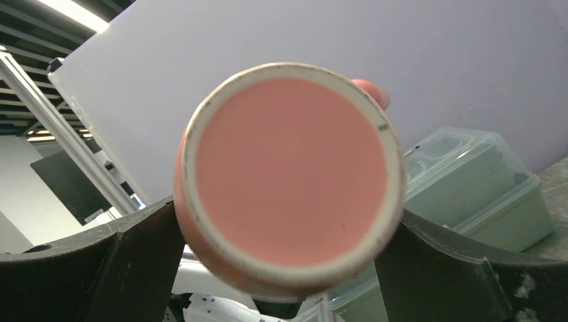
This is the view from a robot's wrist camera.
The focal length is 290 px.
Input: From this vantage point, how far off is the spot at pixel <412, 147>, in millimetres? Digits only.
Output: 630
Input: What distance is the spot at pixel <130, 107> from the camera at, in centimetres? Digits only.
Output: 71.8
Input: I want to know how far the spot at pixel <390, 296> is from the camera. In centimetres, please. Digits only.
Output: 11.1
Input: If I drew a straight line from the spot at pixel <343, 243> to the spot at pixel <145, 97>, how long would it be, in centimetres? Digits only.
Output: 75.9
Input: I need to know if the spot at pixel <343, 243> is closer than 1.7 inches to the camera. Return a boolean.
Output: false
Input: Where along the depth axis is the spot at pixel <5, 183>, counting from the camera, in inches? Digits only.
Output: 122.6
